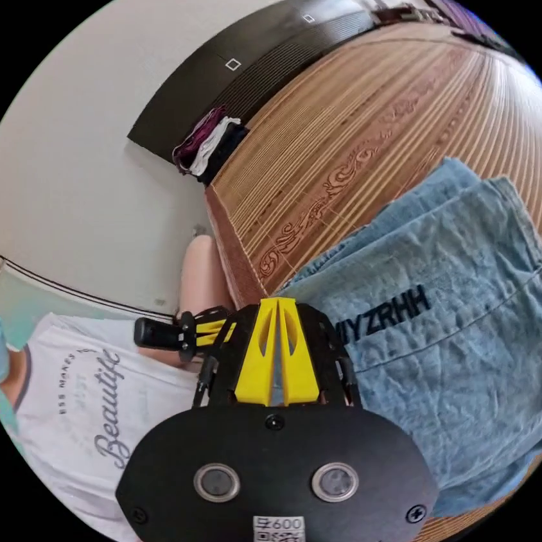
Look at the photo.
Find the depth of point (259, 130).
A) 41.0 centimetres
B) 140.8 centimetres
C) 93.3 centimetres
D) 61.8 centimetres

C

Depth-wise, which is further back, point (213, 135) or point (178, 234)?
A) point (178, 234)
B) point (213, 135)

A

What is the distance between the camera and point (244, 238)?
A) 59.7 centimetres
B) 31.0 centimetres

A

